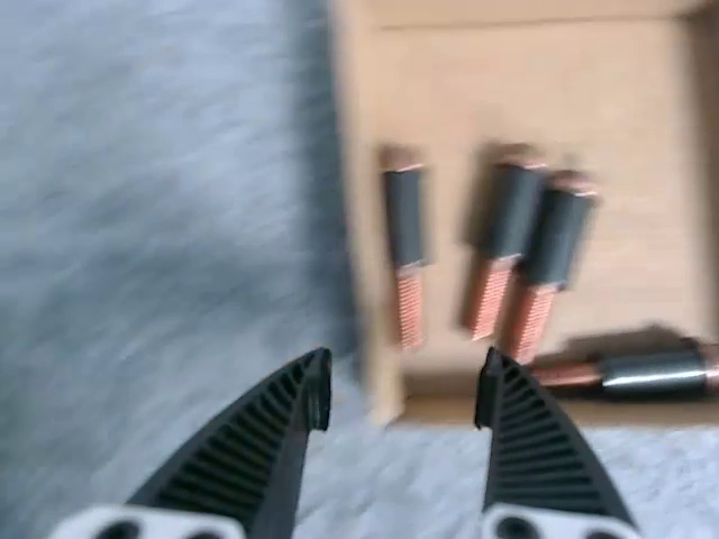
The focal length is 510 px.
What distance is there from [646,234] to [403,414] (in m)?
0.117

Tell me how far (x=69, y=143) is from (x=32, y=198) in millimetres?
26

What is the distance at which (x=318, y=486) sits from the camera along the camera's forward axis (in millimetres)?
187

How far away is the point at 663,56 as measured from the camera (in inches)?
8.02

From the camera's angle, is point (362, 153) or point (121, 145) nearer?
point (362, 153)

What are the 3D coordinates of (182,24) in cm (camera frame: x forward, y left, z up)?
(20.6, 7.7, 10.0)

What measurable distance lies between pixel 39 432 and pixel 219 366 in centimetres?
7.1

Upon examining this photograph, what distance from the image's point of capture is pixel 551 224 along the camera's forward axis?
0.608ft

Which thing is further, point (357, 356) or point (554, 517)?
point (357, 356)

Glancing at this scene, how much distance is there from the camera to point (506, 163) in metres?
0.191

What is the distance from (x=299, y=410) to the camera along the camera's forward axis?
0.354ft

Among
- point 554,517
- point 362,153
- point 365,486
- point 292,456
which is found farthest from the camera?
point 365,486

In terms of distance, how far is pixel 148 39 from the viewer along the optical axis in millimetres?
205

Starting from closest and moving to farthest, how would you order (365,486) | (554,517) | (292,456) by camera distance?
(554,517) → (292,456) → (365,486)

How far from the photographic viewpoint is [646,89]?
7.98 inches

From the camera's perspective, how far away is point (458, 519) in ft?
0.612

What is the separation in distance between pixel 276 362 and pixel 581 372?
11.2cm

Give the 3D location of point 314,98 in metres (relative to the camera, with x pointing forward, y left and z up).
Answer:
(0.203, 0.023, 0.069)

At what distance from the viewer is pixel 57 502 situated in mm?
186

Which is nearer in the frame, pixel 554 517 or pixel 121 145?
pixel 554 517

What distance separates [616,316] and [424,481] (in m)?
0.096

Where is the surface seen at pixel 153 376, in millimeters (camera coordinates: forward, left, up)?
(191, 82, -40)
